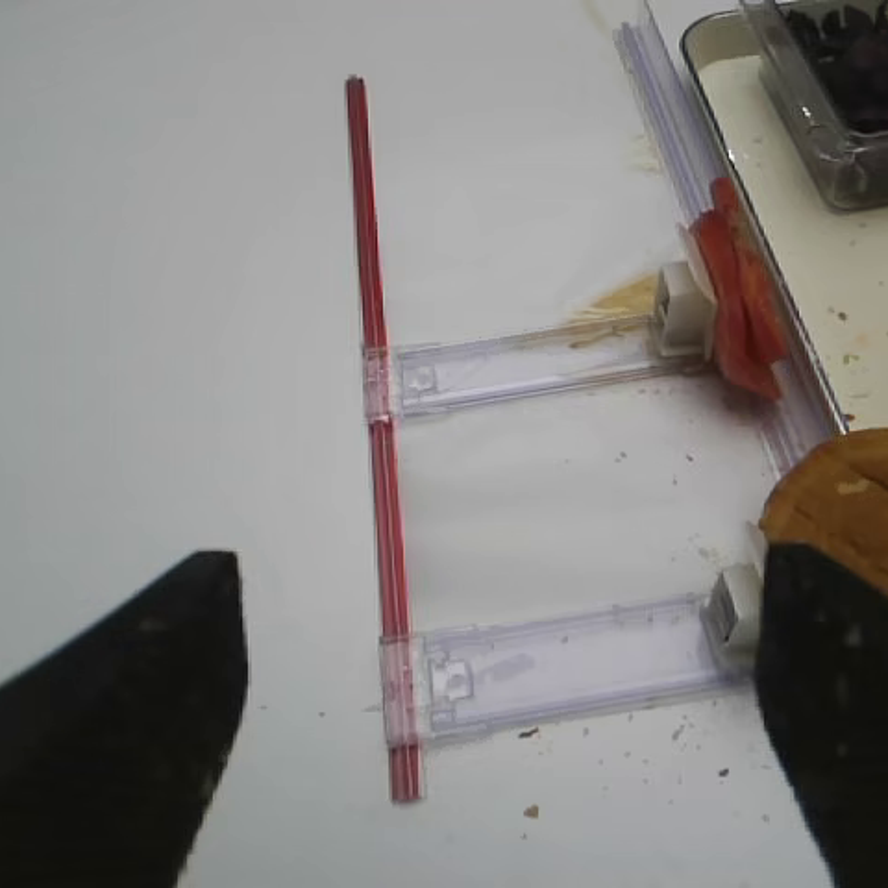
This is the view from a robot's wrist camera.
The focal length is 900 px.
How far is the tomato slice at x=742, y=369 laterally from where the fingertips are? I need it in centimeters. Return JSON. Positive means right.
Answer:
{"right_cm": 10}
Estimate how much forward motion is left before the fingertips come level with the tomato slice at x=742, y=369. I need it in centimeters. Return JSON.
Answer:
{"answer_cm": 24}
